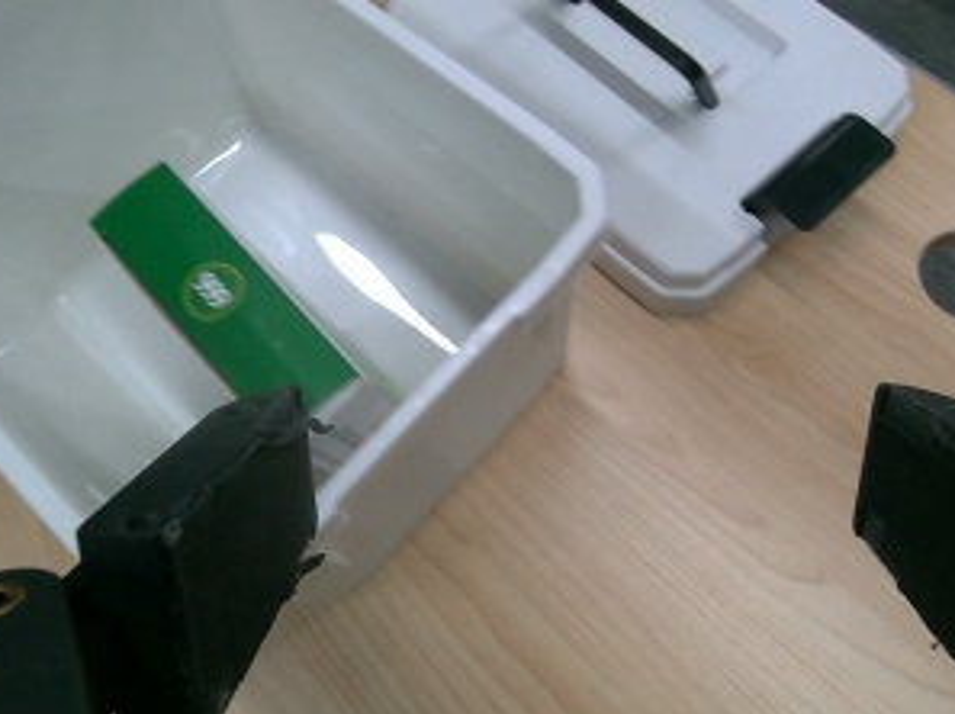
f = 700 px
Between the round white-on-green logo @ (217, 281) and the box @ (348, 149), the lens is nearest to the round white-on-green logo.
